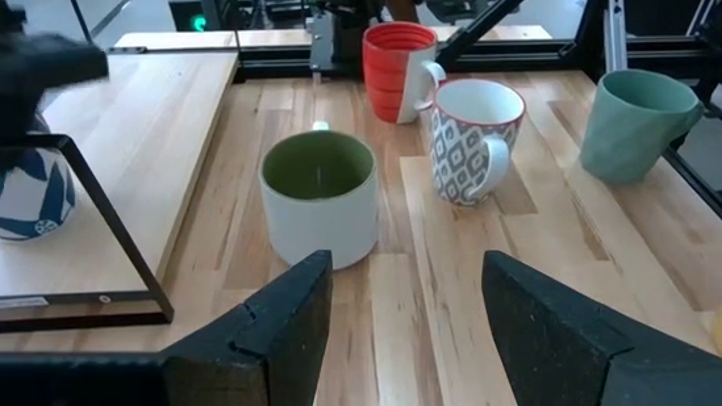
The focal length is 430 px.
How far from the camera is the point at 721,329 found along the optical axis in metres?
0.31

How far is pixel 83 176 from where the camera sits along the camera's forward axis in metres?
0.23

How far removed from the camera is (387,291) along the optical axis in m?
0.36

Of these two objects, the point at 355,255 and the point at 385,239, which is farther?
the point at 385,239

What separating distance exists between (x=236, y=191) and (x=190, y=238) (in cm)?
7.4

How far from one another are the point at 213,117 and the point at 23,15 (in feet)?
0.75

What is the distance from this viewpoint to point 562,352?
0.07 m

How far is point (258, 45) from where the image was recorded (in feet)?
2.21

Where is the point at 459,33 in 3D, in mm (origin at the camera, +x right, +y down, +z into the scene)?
(145, -249, 615)

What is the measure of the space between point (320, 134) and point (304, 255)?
107 mm

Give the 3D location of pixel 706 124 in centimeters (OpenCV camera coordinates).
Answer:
(174.0, -39.7, 205.5)

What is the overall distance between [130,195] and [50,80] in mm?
167

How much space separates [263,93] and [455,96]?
30.3 centimetres

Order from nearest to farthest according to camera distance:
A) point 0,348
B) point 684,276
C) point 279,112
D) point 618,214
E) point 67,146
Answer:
point 67,146 < point 0,348 < point 684,276 < point 618,214 < point 279,112

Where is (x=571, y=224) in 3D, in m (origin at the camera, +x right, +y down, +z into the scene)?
(0.208, 0.021, 0.413)

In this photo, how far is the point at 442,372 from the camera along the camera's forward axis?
308 mm

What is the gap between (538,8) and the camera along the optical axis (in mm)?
2874

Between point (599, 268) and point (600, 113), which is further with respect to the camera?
point (600, 113)

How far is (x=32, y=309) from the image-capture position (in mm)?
328

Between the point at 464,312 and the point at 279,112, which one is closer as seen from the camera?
the point at 464,312

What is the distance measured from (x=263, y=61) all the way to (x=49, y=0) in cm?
345.5

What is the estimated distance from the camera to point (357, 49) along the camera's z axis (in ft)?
2.00

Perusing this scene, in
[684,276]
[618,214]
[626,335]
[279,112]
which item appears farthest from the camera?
[279,112]
